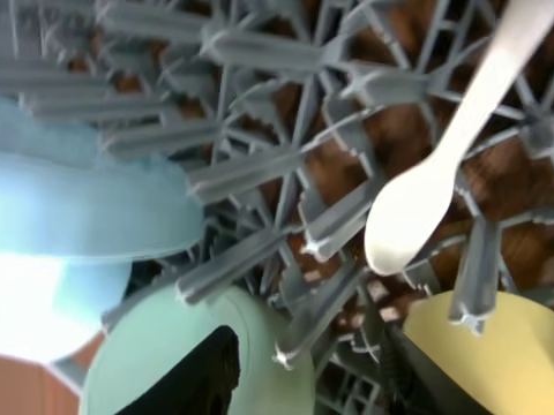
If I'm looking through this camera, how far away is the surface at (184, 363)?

2.9 inches.

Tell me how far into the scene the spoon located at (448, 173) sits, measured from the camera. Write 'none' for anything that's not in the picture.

5.8 inches.

